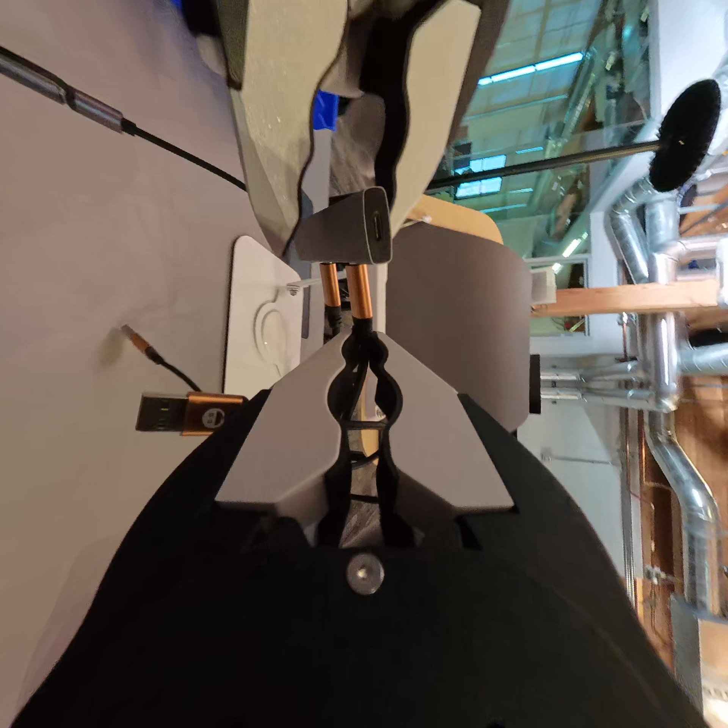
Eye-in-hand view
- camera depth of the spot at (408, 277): 0.37 m
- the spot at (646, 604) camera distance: 3.03 m
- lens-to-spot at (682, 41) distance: 2.27 m
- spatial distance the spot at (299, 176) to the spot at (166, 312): 0.24 m
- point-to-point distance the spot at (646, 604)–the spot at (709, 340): 2.63 m
